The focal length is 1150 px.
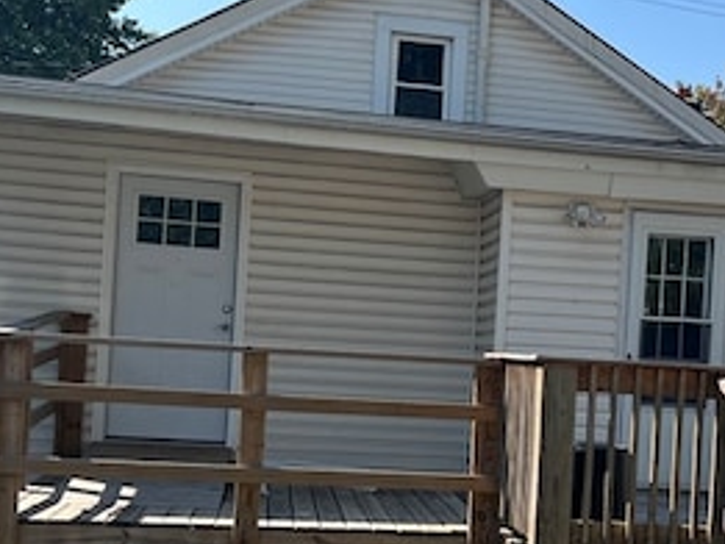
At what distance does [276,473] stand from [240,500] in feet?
0.87

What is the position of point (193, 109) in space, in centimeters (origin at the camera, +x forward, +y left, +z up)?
(776, 107, 104)

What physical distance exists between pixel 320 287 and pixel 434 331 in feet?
3.13

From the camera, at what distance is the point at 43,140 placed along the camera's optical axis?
8.76 meters

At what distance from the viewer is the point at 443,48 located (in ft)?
36.7

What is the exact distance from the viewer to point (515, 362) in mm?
5743

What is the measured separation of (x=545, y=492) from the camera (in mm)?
5148

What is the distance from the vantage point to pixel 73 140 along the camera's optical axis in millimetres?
8771

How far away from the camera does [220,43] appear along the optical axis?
11.1 metres

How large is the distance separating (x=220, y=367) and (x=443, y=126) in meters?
2.61

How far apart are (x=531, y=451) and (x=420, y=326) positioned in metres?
3.74

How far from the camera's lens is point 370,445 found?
8.91 metres

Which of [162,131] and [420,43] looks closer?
[162,131]

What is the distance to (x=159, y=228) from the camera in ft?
29.5

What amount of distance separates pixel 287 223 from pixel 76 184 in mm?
1538

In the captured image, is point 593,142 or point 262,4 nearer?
point 593,142

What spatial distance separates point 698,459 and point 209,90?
23.3ft

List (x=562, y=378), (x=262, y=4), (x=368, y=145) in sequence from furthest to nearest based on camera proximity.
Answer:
(x=262, y=4) → (x=368, y=145) → (x=562, y=378)

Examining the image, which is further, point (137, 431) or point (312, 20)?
point (312, 20)

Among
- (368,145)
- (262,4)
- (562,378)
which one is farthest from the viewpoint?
(262,4)

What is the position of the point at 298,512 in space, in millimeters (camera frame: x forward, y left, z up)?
(6733, 369, -1414)

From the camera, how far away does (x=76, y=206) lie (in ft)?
28.8

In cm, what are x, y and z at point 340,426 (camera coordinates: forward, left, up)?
(892, 16, -120)
